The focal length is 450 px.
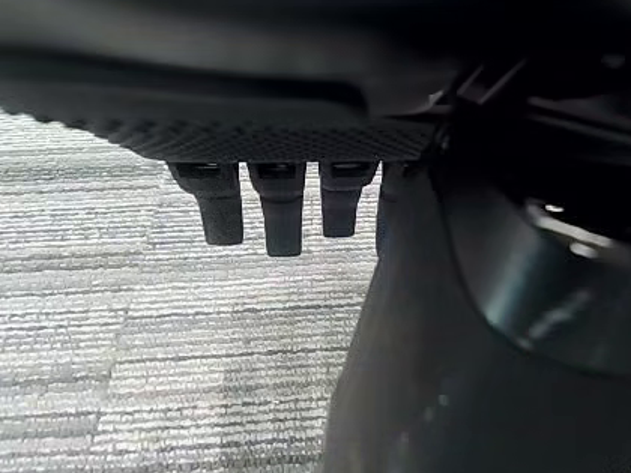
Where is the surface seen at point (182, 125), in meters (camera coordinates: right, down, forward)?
(-0.020, -0.017, 0.069)

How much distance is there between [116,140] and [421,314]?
0.188 feet

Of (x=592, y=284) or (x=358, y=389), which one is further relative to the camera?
(x=358, y=389)

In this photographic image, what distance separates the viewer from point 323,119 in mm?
66

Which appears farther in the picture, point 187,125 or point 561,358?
point 187,125

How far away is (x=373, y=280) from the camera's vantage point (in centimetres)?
8.5

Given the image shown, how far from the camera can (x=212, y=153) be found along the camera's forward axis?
3.38 inches

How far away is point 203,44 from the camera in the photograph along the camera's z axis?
0.050m

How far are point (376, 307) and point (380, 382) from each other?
1.3 cm

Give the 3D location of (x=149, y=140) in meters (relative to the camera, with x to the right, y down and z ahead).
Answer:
(-0.028, -0.016, 0.077)

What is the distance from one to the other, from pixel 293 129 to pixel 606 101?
44mm

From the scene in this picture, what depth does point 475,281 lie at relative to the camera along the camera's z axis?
55 mm

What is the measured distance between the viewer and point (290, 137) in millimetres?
75

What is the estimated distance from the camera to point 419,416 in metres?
0.062

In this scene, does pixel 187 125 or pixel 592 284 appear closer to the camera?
pixel 592 284

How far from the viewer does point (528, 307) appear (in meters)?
0.050

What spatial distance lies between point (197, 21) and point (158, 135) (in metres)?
0.031

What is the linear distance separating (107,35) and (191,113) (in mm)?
16

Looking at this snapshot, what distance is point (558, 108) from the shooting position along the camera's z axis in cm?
5.9

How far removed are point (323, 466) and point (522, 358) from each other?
5.3 centimetres

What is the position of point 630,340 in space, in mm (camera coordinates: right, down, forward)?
(33, 11, 47)
